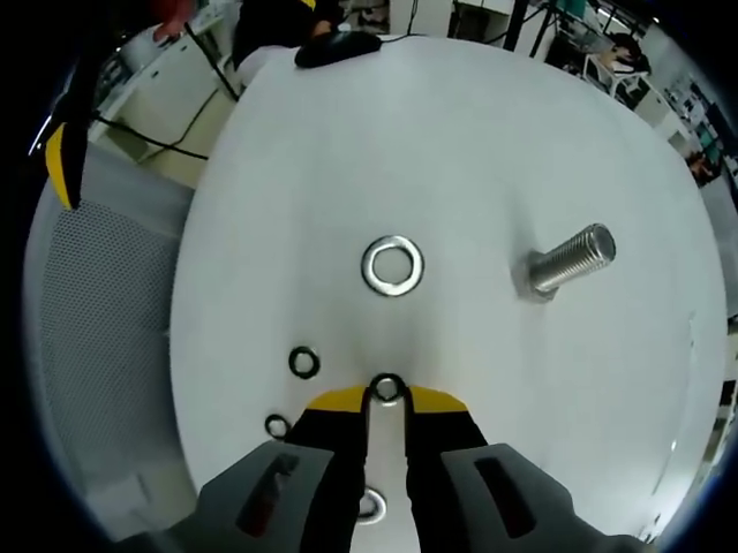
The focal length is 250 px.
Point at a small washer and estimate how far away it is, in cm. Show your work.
Location: (390, 242)
Opposite edges: (362, 266), (423, 266)
Span in the image = 423 - 362 = 61 px
Actual span: about 3.4 cm
Distance from the camera = focal length * actual span / span in the image = 250 * 3.4 / 61 = 13.9 cm
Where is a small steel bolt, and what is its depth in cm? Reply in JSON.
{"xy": [588, 252], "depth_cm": 7.3}
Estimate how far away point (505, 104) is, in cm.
17.3
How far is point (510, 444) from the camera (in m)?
0.109
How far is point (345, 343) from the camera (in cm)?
12.9
